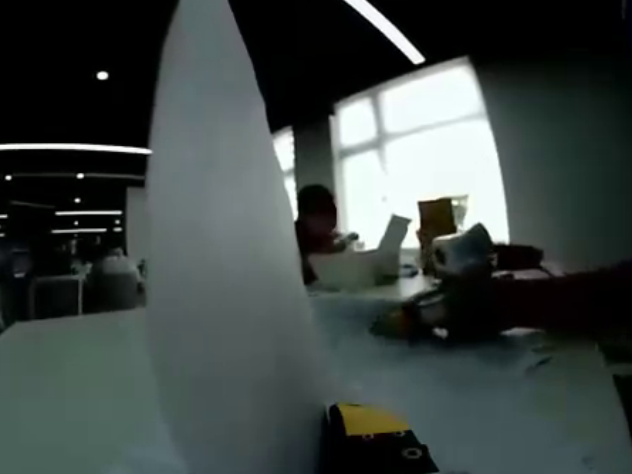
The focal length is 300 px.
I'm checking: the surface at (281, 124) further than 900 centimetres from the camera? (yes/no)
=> No.
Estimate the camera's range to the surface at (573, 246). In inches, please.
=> The camera is 64.8 inches from the surface at (573, 246).
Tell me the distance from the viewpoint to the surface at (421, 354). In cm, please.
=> That's 33.6 centimetres.
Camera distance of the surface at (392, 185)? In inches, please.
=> Maybe 112.1 inches.
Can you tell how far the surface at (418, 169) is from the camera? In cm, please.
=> It's 265.3 centimetres away.
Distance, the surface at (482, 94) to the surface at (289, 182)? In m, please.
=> approx 2.585 metres
